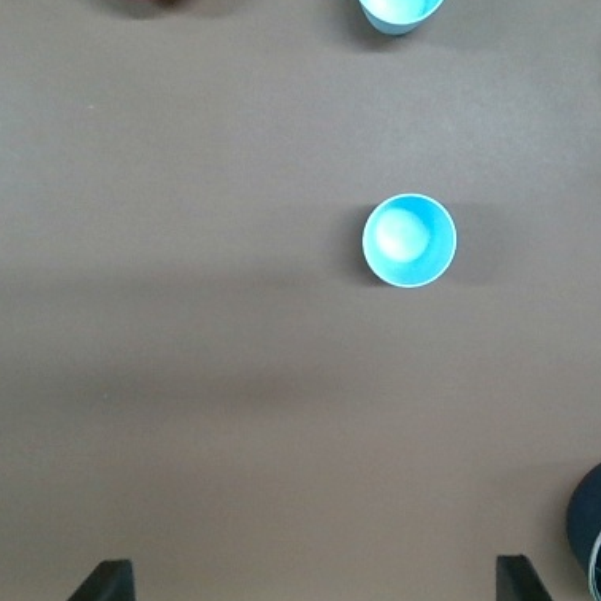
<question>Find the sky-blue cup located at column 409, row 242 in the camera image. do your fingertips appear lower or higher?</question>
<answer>The fingertips are lower in the camera image.</answer>
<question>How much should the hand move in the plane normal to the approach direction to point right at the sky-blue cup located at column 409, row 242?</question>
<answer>It's 6.2 cm to the right and 10.3 cm up.</answer>
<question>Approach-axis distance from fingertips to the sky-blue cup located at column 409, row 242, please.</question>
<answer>42.2 cm in the pointing direction.</answer>
